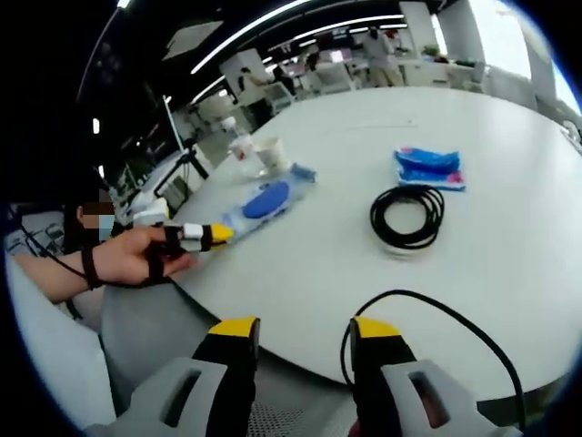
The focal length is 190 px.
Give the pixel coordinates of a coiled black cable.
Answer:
(406, 217)

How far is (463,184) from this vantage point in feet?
0.75

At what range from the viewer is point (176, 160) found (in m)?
0.54

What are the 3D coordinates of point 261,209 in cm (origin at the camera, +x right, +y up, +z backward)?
(-7.4, 3.4, -36.5)

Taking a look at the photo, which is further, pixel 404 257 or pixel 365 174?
pixel 365 174

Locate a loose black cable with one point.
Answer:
[445,309]

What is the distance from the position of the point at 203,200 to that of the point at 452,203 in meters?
0.63

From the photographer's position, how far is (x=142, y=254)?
21.8 cm

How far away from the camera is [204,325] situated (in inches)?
10.00

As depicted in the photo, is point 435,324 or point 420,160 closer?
point 435,324

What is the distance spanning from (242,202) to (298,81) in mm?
3443

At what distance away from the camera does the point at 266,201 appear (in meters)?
0.38

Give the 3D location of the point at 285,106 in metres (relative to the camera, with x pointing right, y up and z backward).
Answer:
(-0.215, 1.844, -2.535)

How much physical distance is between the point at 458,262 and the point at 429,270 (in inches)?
1.71

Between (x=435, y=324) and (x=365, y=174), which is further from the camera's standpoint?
(x=365, y=174)

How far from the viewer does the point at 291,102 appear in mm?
2455

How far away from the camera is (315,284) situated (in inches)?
9.34

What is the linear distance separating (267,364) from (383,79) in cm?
303.7

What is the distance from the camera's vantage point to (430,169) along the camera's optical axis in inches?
10.53
